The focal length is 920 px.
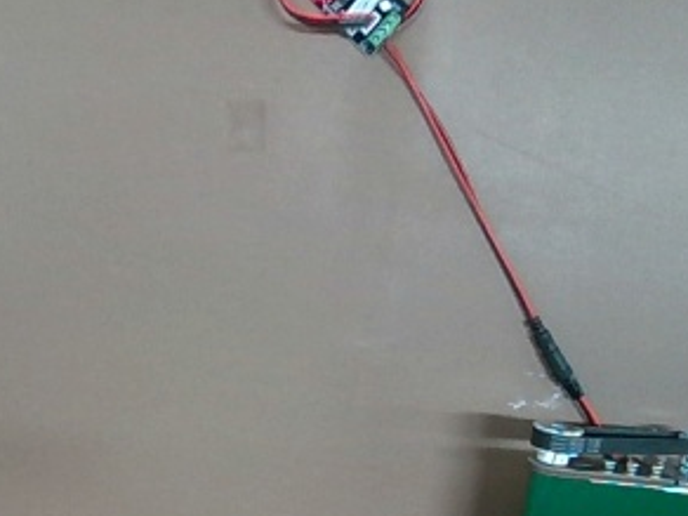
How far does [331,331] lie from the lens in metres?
0.57

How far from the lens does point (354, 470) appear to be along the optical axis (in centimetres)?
58.4

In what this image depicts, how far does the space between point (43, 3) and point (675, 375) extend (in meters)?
0.45

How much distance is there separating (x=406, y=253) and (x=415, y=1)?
0.15 m

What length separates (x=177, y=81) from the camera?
0.55 meters

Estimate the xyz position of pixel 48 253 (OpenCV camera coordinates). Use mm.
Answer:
(-179, -4, 539)

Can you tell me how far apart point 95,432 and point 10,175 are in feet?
0.54

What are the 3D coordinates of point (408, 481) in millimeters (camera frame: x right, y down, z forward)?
(41, 145, 591)

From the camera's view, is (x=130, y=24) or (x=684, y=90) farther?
(x=684, y=90)

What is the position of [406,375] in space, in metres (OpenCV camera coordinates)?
(0.038, 0.075, 0.585)

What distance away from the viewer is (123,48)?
0.54 m

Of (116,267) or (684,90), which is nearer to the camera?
(116,267)

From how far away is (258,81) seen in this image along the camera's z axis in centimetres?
55.5

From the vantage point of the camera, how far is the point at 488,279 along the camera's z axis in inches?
23.22

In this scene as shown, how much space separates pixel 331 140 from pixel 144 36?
12.5 cm

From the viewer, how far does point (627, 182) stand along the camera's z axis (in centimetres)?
60.1

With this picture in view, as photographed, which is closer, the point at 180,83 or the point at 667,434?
the point at 180,83

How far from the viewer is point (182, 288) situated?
0.56 meters

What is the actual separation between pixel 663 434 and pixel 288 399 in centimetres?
22.9

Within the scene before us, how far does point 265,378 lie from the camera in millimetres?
569

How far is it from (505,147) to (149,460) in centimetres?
29.2
